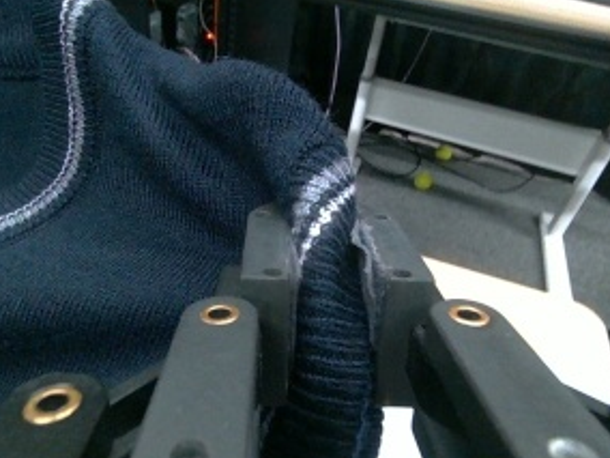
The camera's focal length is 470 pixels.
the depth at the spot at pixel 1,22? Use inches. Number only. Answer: 7.6
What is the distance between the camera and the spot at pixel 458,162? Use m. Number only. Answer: 1.993
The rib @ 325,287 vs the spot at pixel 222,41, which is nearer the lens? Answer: rib @ 325,287
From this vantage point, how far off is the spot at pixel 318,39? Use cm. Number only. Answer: 157.8
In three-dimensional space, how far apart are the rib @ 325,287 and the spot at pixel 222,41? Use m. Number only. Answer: 2.008
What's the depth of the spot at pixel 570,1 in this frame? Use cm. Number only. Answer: 108.0
